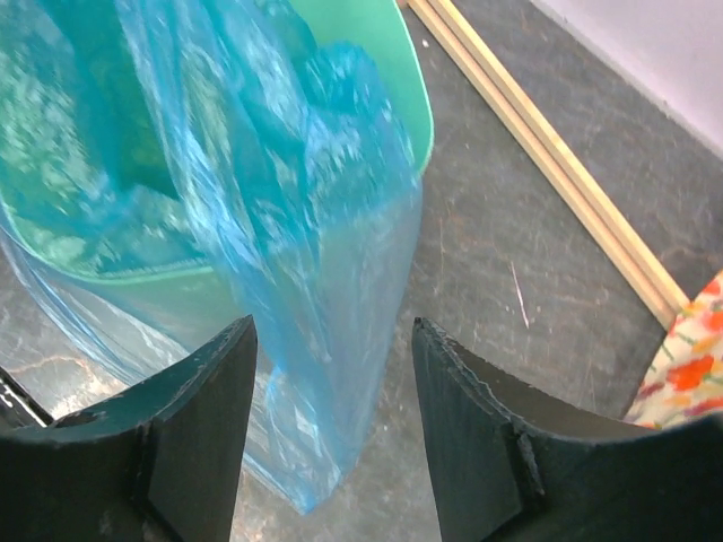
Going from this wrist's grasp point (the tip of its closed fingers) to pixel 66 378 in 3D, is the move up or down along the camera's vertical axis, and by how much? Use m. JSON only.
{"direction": "down", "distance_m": 0.080}

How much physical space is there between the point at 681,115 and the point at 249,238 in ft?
2.054

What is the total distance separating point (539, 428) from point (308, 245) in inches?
6.02

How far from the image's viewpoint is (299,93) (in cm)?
20.9

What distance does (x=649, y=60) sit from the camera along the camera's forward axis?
60.5 cm

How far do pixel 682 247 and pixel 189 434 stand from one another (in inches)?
24.63

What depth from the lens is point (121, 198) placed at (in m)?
0.222

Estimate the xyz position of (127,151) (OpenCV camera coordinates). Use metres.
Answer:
(-0.120, -0.061, 0.243)

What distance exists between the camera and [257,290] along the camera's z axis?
20.6 centimetres

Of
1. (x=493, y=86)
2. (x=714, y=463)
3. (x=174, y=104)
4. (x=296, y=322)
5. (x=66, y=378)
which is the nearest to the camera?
(x=714, y=463)

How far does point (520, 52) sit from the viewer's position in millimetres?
593

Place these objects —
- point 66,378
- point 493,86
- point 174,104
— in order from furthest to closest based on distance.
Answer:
point 493,86
point 66,378
point 174,104

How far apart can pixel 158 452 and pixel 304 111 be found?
17.0cm

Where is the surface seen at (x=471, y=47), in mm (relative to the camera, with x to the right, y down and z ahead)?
(120, -244, 538)

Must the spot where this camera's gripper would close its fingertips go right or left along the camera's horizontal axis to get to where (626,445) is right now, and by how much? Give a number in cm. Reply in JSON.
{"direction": "right", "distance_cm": 3.1}

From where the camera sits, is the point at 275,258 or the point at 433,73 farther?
the point at 433,73

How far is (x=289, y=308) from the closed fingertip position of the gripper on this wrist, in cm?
6.8

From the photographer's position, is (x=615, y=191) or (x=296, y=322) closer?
(x=296, y=322)

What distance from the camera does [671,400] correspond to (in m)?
0.428

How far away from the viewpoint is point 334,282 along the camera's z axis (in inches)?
8.73

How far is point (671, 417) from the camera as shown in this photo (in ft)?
1.363

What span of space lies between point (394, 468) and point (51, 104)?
393mm

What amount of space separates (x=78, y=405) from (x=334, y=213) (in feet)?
1.147

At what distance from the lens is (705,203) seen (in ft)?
1.920

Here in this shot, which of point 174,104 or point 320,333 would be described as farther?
point 320,333

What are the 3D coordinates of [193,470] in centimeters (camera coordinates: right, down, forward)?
(-2.9, 3.4, 8.2)

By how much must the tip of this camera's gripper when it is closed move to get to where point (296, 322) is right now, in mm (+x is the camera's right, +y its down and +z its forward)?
(-21, 6, 68)
